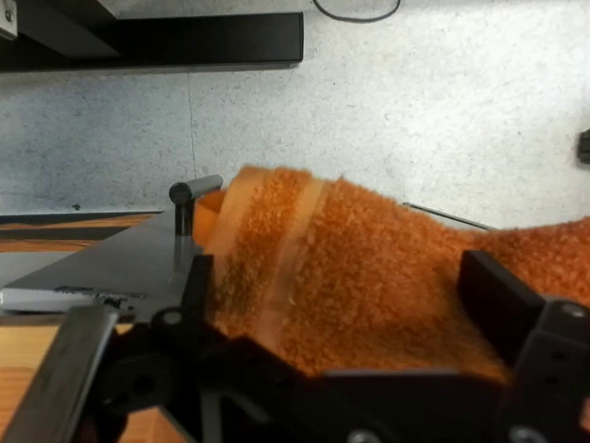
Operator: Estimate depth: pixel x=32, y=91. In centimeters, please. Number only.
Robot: 70
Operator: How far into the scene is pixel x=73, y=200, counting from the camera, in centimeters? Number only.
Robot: 73
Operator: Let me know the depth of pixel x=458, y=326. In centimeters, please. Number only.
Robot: 14
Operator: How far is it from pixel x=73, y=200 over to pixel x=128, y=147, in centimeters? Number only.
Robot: 13
